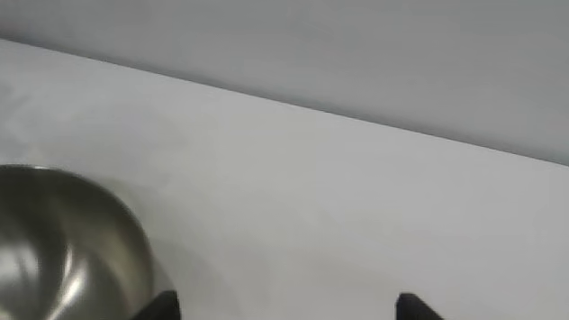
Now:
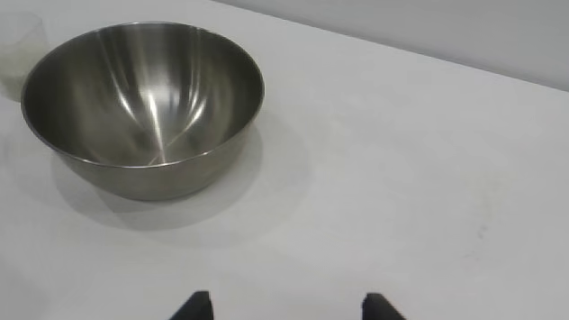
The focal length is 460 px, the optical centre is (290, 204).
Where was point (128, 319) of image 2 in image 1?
out of view
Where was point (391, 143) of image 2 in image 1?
[348, 287]
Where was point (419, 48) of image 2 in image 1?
[380, 117]
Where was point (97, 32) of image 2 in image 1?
out of view
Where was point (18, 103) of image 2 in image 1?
out of view
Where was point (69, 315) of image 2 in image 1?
out of view
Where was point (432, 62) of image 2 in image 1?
[397, 140]
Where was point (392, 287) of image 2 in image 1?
out of view
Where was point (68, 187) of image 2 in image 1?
out of view
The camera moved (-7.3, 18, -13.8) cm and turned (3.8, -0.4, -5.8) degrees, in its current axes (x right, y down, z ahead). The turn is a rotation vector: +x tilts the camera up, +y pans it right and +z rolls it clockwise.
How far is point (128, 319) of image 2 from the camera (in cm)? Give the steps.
Match in image 1: out of view, so can't triangulate
Depth by eye ≈ 38.3 cm
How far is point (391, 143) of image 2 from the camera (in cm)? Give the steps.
Match in image 1: (348, 287)
Lens distortion: small
Without the rotation = (348, 287) rotated by (-3.8, 0.4, 5.8) degrees = (342, 325)
Parallax in y = 325 - 143 = 182 px
Pixels from centre = 325 - 204 = 121 px
Depth = (focal length × move down - pixels from centre × move ahead) / parallax = (460 × 18 - 121 × (-13.8)) / 182 = (8280 - (-1669.8)) / 182 = 9949.8 / 182 = 54.7 cm
